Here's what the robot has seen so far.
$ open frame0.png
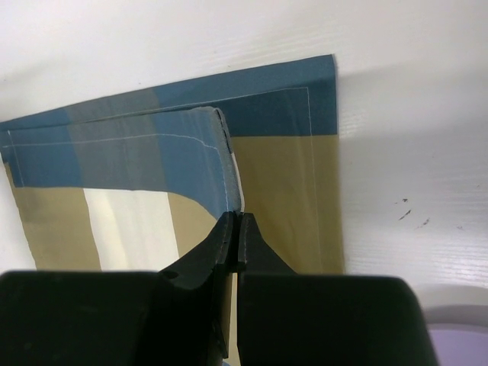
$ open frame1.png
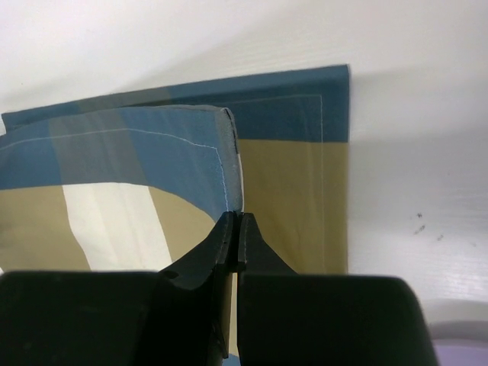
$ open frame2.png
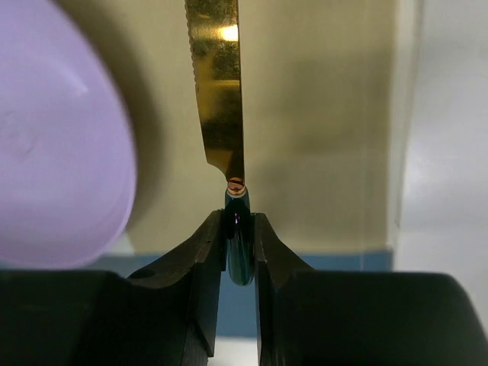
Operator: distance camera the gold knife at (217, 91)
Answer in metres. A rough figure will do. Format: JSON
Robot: {"result_m": 0.10}
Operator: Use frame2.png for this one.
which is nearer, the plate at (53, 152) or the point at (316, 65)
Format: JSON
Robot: {"result": "point at (316, 65)"}
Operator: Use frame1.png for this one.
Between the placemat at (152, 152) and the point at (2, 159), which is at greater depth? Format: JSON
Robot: {"result": "point at (2, 159)"}
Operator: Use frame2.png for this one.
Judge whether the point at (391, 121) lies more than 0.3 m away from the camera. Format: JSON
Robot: {"result": false}
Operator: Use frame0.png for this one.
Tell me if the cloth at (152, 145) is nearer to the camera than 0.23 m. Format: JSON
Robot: {"result": false}
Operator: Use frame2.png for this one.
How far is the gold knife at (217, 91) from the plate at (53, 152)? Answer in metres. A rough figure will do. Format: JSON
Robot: {"result_m": 0.15}
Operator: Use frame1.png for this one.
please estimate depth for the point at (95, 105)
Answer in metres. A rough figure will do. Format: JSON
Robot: {"result_m": 0.34}
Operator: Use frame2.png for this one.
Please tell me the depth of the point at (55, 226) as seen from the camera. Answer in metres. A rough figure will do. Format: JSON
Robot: {"result_m": 0.22}
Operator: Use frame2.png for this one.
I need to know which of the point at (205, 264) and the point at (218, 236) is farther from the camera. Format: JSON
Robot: {"result": "point at (218, 236)"}
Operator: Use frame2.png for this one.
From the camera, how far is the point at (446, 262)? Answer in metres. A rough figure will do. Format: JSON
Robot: {"result_m": 0.19}
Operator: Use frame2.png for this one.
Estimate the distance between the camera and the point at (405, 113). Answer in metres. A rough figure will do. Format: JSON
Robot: {"result_m": 0.16}
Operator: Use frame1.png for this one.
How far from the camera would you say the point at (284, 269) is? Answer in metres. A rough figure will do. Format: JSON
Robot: {"result_m": 0.08}
